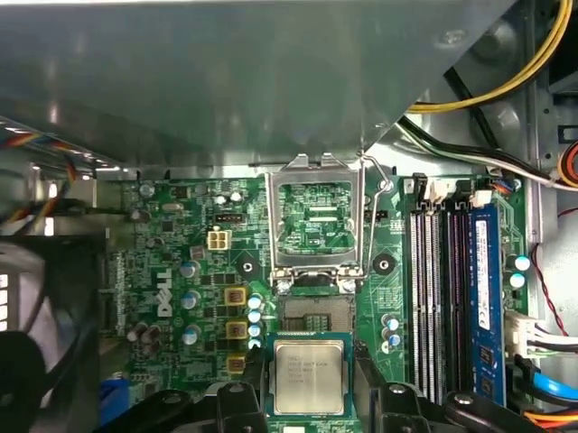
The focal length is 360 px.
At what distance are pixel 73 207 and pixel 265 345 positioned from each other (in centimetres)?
11.1

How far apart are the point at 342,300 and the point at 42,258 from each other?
0.139 metres

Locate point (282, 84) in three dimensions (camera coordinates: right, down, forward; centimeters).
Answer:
(-0.2, -3.6, 9.4)

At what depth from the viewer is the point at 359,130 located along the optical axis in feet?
0.456

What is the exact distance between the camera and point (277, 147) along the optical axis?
165 millimetres

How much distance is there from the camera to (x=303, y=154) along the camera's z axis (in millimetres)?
171

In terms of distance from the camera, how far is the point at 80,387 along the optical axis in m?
0.141

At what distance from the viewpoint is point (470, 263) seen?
188mm

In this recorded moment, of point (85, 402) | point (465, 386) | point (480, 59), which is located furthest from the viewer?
point (480, 59)

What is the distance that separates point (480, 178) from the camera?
0.655 ft

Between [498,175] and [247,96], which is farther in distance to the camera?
[498,175]

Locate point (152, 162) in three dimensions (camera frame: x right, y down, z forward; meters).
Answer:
(-0.076, -0.032, 0.197)

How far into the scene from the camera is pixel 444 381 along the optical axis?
0.195 m

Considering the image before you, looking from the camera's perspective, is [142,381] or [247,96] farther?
[142,381]

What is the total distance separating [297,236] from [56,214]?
118 mm

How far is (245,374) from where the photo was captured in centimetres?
12.7

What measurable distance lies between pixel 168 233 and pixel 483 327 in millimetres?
172

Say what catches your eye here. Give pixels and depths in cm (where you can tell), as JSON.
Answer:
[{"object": "black fan", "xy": [41, 343]}, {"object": "cpu", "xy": [307, 376], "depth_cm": 14.9}, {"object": "open socket", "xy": [314, 313], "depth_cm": 19.4}, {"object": "green motherboard", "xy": [181, 270], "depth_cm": 19.1}]
